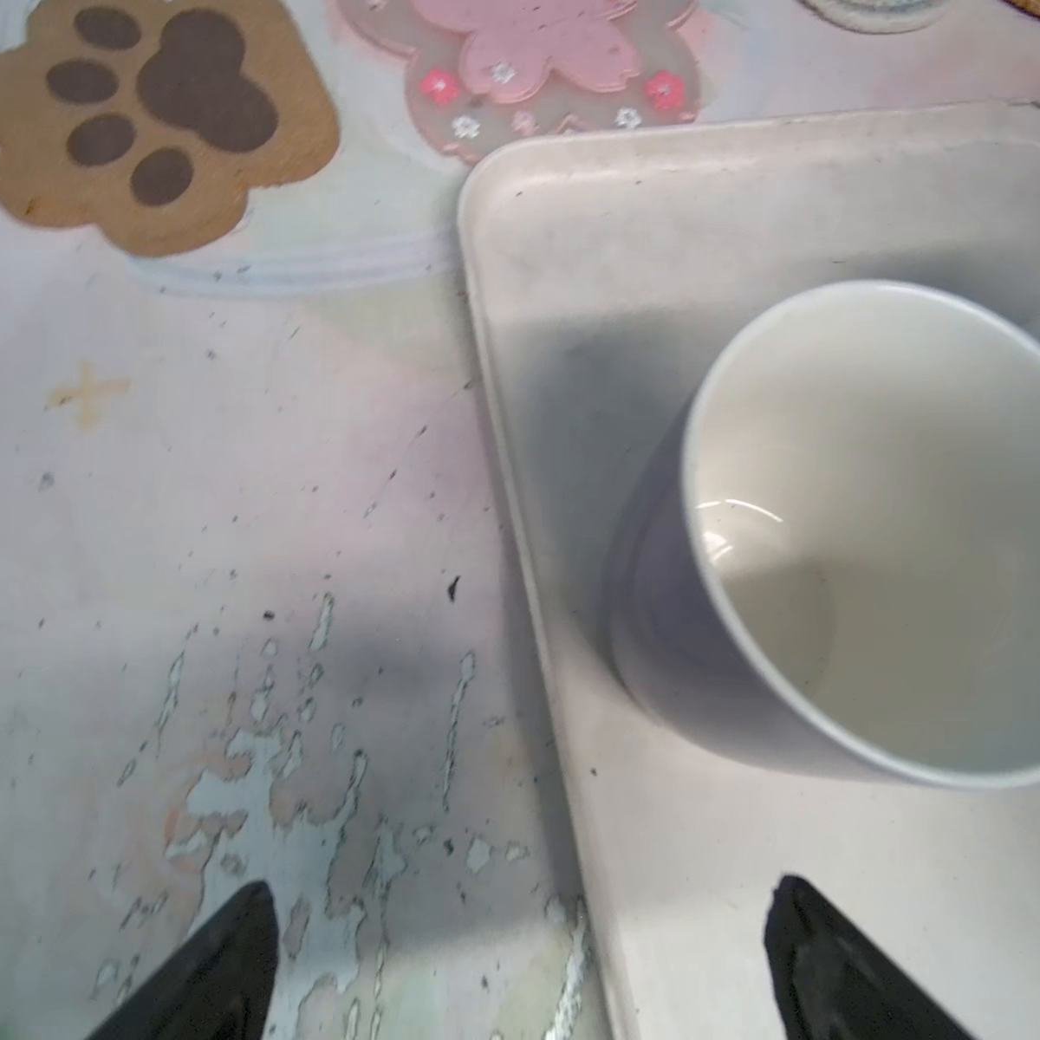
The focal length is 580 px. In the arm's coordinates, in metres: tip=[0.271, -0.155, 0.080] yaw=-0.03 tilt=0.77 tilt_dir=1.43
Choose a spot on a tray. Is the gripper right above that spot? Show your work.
Tray: pixel (682, 846)
Spot straight below the gripper: (486, 840)
Error right in the picture ≈ 0.055 m
Error up in the picture ≈ -0.001 m
Picture right, in the arm's axes = (cos(yaw), sin(yaw)) = (cos(-0.03), sin(-0.03)) = (1.000, -0.030)
Picture up, in the arm's axes = (-sin(yaw), cos(yaw)) = (0.030, 1.000)
Move = error right × picture right + error up × picture up = 0.055 × (1.000, -0.030) + (-0.001) × (0.030, 1.000) = (0.055, -0.003) m
Goal = tip + move = (0.271, -0.155) + (0.055, -0.003) = (0.326, -0.158) m
Distance to move = √(0.055² + (-0.003)²) = 0.055 m
Lined up (within 0.02 m)? 0.055 ≥ 0.02, so no
